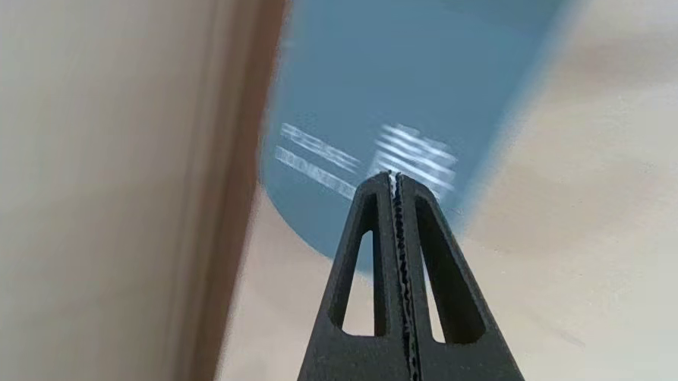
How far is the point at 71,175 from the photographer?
60.6cm

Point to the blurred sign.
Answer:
(411,77)

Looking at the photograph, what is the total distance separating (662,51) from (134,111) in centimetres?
59.3

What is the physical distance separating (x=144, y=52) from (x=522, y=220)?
535 mm

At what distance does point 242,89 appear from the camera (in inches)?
29.70

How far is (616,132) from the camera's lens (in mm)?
197

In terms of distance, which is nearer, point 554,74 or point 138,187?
point 554,74

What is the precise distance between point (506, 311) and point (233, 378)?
0.220 metres

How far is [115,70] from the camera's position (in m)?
0.592

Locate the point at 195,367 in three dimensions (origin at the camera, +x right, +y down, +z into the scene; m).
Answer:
(-0.293, 0.361, 0.978)

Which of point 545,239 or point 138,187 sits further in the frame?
point 138,187

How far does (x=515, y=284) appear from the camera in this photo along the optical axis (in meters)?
0.237

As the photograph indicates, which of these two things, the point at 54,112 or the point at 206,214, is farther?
the point at 206,214

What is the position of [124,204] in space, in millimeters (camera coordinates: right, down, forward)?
(-299, 20, 683)

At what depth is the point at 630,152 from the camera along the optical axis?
0.646 feet

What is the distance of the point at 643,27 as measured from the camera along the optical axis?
0.181m

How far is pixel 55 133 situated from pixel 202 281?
0.403 m

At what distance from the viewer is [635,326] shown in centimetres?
21.2
